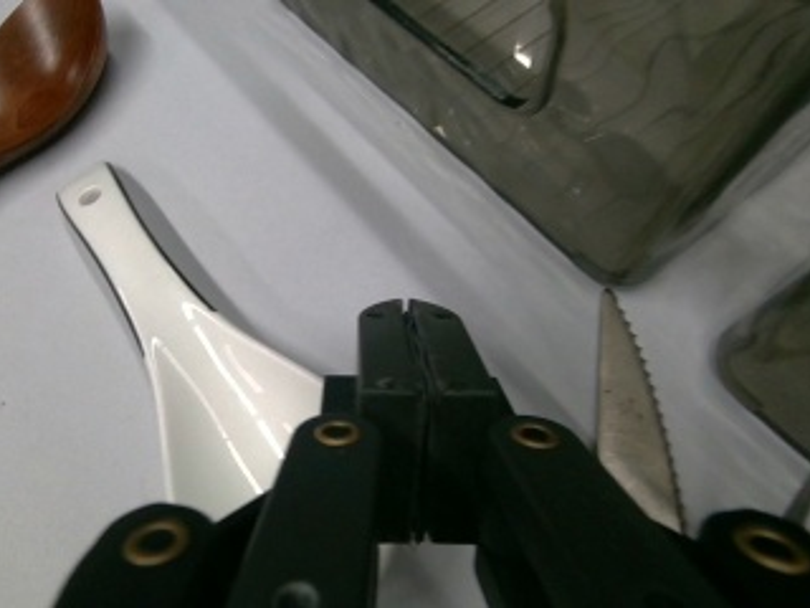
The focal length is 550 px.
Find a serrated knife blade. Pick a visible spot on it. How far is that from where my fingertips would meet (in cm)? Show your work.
Where the fingertips would meet: at (392, 336), depth ~ 11.2 cm
Serrated knife blade: at (631, 434), depth ~ 11.2 cm
Ahead = object depth - fingertip depth = 11.2 - 11.2 = 0.0 cm
Right of the fingertips ~ 4.9 cm
Down from the fingertips ~ 2.0 cm
Total distance = sqrt(ahead**2 + right**2 + down**2) = sqrt(0.0**2 + 4.9**2 + 2.0**2) = 5.3 cm
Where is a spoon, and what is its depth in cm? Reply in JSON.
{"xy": [31, 79], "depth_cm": 15.8}
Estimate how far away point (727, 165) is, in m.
0.088
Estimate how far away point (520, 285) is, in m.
0.130
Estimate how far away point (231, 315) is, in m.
0.136
